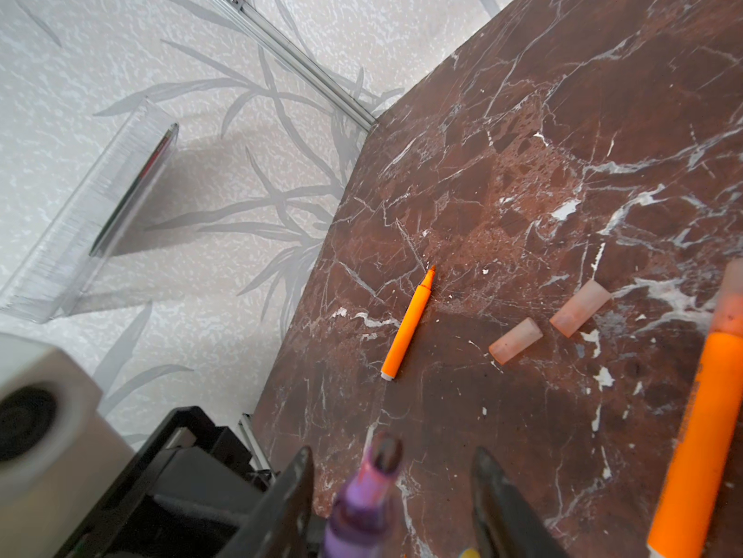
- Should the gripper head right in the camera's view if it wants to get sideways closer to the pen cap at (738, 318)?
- Yes.
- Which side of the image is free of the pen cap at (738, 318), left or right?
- Left.
